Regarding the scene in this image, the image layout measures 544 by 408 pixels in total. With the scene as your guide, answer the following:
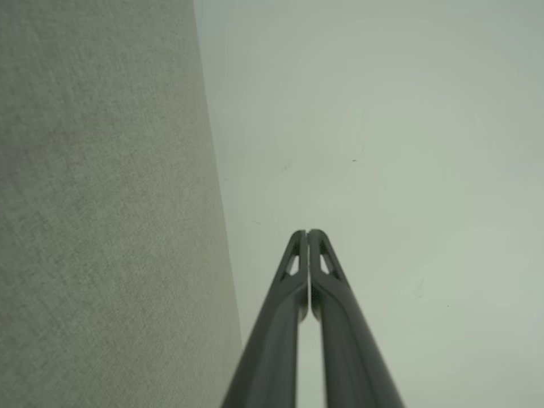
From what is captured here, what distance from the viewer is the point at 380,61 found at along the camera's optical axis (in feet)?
1.474

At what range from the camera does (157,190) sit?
21.9 centimetres

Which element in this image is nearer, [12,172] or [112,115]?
[12,172]

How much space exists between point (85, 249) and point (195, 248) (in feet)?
0.482

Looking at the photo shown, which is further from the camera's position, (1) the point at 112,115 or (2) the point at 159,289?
(2) the point at 159,289

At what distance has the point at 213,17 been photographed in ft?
1.531

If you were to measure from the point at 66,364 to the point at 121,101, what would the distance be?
14.5 centimetres

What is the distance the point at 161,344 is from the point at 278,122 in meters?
0.395

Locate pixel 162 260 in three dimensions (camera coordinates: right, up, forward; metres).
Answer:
(-0.086, -0.044, 0.230)

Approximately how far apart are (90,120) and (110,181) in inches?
1.37

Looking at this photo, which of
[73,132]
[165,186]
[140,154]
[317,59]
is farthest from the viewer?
[317,59]

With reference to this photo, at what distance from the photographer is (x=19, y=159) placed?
11.8 cm

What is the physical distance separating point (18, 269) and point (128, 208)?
0.232 ft

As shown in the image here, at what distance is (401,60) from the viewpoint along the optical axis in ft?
1.454

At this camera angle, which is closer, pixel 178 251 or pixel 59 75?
pixel 59 75

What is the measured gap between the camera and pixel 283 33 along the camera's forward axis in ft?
1.494

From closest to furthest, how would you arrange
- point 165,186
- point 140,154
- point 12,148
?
point 12,148 → point 140,154 → point 165,186

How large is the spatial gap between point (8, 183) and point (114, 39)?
0.103 m

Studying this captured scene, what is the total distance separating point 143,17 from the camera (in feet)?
0.636

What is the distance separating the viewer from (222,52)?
1.594 ft

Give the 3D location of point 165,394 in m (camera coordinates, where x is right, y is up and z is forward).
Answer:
(-0.090, -0.160, 0.245)

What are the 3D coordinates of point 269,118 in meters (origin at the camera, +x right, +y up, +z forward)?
(-0.005, 0.156, 0.513)

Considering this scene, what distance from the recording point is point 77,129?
0.474 feet
